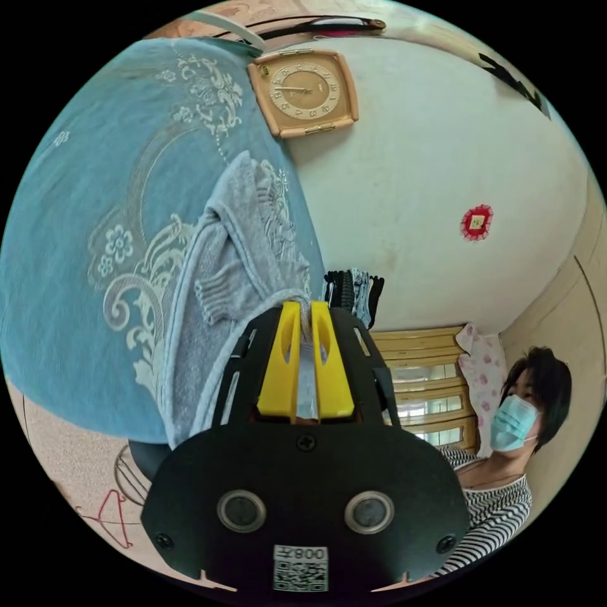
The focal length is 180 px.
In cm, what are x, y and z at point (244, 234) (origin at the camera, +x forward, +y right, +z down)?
(39.6, -14.8, -17.9)

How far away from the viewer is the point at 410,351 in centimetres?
212.2

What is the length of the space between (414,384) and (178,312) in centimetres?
254.5

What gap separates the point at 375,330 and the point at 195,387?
2517mm

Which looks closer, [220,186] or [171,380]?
[171,380]

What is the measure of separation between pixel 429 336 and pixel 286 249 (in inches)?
94.88

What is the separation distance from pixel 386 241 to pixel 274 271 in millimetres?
1039

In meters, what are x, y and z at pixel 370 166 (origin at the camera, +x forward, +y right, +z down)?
(0.765, 0.366, -0.789)

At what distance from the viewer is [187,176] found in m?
0.234

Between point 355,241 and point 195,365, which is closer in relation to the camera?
point 195,365

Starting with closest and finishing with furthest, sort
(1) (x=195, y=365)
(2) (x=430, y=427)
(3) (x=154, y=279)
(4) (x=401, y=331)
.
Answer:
1. (3) (x=154, y=279)
2. (1) (x=195, y=365)
3. (2) (x=430, y=427)
4. (4) (x=401, y=331)

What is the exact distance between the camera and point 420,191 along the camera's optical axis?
31.99 inches

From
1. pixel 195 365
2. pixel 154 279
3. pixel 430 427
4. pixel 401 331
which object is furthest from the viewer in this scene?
pixel 401 331

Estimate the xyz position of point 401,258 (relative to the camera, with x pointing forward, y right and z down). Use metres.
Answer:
(1.308, 0.797, -0.403)

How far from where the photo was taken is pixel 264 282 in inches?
18.62

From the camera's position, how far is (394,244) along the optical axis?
3.941 ft

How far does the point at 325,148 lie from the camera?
714mm

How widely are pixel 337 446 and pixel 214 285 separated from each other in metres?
0.314

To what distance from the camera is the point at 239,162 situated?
32.7cm

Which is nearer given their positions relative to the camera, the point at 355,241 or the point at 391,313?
the point at 355,241

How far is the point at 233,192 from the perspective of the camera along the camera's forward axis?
33.3cm

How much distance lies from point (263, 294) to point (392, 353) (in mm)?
2279

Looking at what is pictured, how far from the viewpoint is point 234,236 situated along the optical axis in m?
0.342
